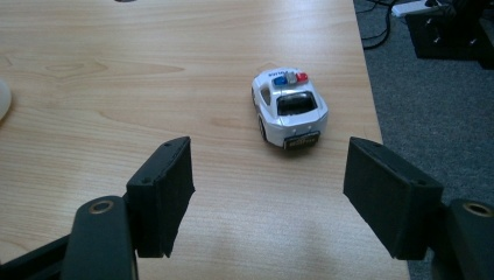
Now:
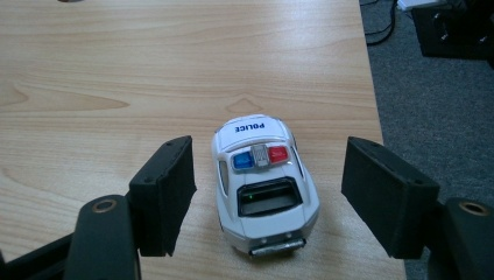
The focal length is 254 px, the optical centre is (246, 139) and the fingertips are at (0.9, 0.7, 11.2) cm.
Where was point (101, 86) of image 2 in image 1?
[162, 58]
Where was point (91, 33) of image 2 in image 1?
[146, 23]
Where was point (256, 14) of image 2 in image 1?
[273, 7]
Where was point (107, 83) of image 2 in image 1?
[166, 56]
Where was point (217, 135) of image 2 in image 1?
[256, 79]
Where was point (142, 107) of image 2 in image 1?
[195, 70]
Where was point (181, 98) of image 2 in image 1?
[222, 64]
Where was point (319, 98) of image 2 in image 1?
[325, 61]
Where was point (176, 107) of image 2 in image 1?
[220, 70]
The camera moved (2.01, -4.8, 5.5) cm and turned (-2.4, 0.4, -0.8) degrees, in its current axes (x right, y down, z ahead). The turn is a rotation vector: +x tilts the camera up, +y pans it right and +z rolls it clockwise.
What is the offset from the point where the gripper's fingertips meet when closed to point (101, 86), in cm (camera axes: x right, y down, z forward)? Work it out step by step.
Match in image 1: (162, 58)
Lens distortion: small
Corrected for the turn = (162, 58) rotated by (2.4, -0.4, 0.8) degrees = (160, 45)
Shift in x = 160 - 101 = 59 px
Pixels from centre = 160 - 246 = -86 px
Depth = (focal length * move right - pixels from centre * move ahead) / shift = (254 * 2.01 - (-86) * 5.5) / 59 = (510.54 - (-473)) / 59 = 983.54 / 59 = 16.7 cm
Right of the camera = (x - centre x) * depth / focal length = (101 - 246) * 16.7 / 254 = -9.5 cm
Down from the camera = (y - centre y) * depth / focal length = (86 - 139) * 16.7 / 254 = -3.5 cm
Offset = (right, down, depth) - fingertips = (-9.5, -3.5, 16.7) - (0.9, 0.7, 11.2) = (-10.4, -4.2, 5.5) cm
Between the fingers? no
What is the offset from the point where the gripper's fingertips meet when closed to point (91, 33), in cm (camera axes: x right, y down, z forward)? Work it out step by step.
Match in image 1: (146, 23)
Lens distortion: small
Corrected for the turn = (146, 23) rotated by (2.4, -0.4, 0.8) degrees = (144, 8)
Shift in x = 144 - 91 = 53 px
Pixels from centre = 144 - 246 = -102 px
Depth = (focal length * move right - pixels from centre * move ahead) / shift = (254 * 2.01 - (-102) * 5.5) / 53 = (510.54 - (-561)) / 53 = 1071.54 / 53 = 20.2 cm
Right of the camera ≈ -12.5 cm
Down from the camera ≈ -8.5 cm
Offset = (right, down, depth) - fingertips = (-12.5, -8.5, 20.2) - (0.9, 0.7, 11.2) = (-13.4, -9.2, 9.0) cm
Between the fingers? no
